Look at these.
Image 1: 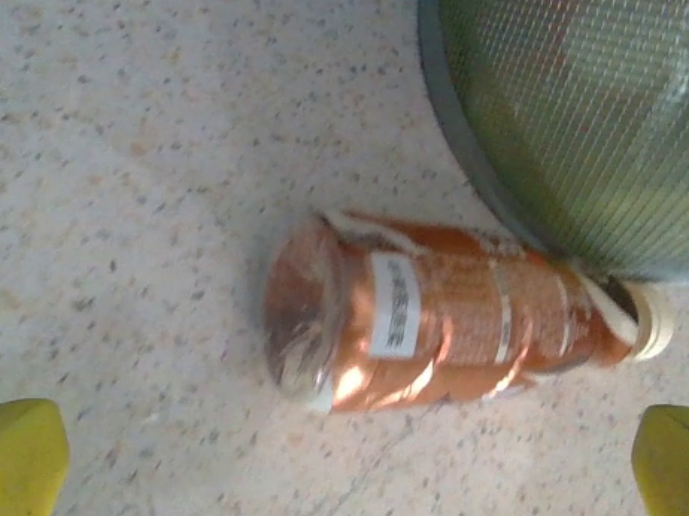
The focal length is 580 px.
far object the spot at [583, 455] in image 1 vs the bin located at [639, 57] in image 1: the spot at [583, 455] in image 1
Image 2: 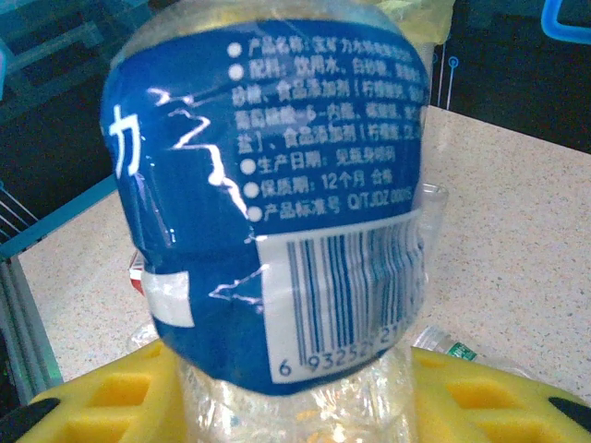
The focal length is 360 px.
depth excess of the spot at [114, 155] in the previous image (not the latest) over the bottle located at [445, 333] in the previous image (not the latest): 2.9 cm
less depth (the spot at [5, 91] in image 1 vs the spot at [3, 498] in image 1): the spot at [3, 498] in image 1
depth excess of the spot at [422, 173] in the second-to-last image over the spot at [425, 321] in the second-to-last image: 7.7 cm
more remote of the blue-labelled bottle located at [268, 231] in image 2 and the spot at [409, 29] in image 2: the spot at [409, 29] in image 2
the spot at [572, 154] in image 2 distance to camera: 50.2 cm
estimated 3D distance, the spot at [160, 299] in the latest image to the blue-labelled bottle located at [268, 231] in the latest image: 2.3 cm
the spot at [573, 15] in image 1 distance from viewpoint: 17.1 cm
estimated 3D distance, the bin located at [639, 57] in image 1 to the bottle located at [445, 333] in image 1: 9.5 cm
